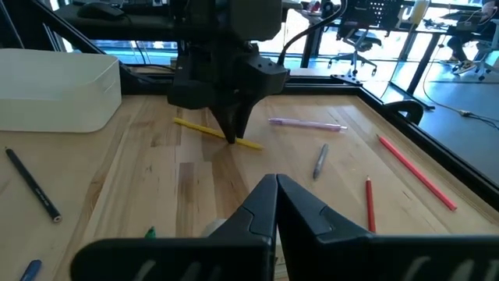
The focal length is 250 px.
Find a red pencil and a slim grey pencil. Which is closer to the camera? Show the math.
Red pencil: pixel (451, 205), depth ≈ 32.7 cm
Slim grey pencil: pixel (320, 164), depth ≈ 37.2 cm
Depths: 32.7 < 37.2
Answer: red pencil
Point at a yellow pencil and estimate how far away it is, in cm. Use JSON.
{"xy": [207, 129], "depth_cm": 41.9}
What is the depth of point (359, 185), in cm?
34.8
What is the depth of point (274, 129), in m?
0.45
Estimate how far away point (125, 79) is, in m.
0.49
